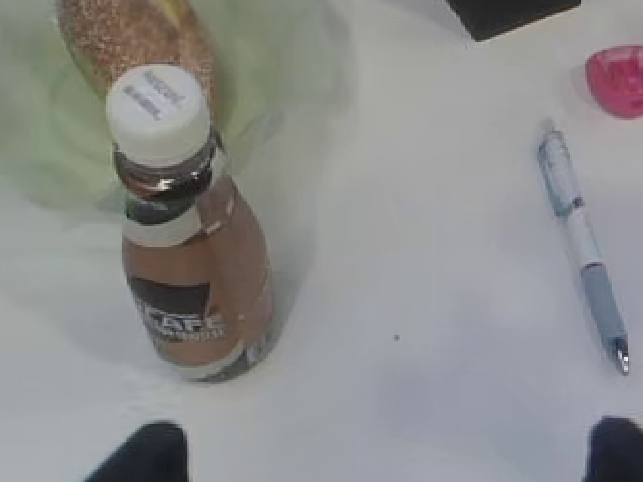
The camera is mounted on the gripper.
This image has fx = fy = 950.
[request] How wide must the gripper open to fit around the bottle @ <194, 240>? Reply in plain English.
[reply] Probably around 0.046 m.
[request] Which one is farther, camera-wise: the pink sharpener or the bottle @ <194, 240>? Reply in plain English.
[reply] The pink sharpener sits farther back.
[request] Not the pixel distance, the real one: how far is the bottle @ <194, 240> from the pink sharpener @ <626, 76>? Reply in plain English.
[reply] 0.276 m
